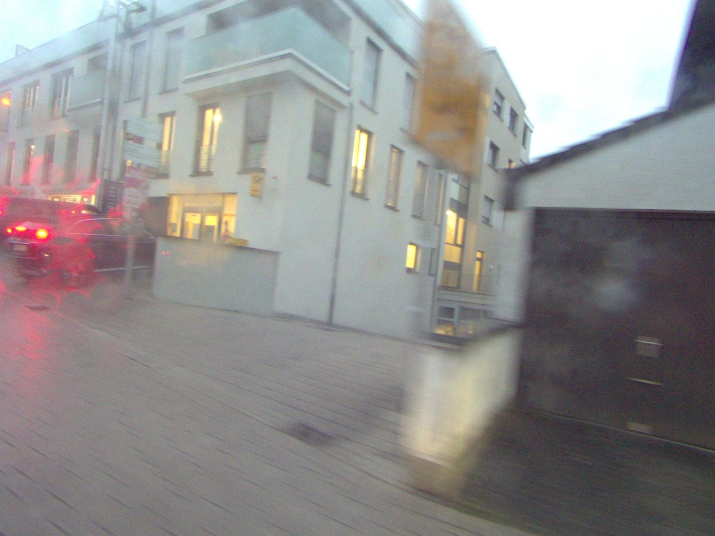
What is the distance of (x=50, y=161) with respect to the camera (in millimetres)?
23310

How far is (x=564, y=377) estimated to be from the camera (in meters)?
5.43

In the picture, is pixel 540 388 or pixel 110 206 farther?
pixel 110 206

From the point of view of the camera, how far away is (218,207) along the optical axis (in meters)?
15.7

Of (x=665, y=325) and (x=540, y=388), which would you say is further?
(x=540, y=388)

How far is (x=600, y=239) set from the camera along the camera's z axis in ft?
17.4

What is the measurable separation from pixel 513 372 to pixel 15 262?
10.3 m

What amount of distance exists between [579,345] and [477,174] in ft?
7.15

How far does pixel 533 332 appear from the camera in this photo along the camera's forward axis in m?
5.58

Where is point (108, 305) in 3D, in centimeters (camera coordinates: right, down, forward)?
(-498, 73, 895)

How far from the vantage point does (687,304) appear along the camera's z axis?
498cm

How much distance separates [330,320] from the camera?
1623 cm

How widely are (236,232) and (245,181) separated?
1.59 metres

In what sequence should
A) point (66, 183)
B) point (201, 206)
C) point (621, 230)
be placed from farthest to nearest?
point (66, 183) → point (201, 206) → point (621, 230)

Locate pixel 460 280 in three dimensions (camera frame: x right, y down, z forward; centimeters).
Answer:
(580, 71, 2692)

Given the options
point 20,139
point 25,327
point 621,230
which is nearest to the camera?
point 621,230

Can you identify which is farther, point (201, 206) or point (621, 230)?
point (201, 206)

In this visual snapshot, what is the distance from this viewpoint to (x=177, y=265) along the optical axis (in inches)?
427

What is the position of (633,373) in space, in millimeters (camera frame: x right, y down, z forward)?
(2908, 1081, 5121)

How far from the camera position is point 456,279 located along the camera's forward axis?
89.3 feet

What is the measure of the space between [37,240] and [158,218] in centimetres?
762

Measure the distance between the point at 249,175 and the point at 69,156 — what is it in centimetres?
1304

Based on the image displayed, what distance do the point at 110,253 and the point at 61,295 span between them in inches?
65.1
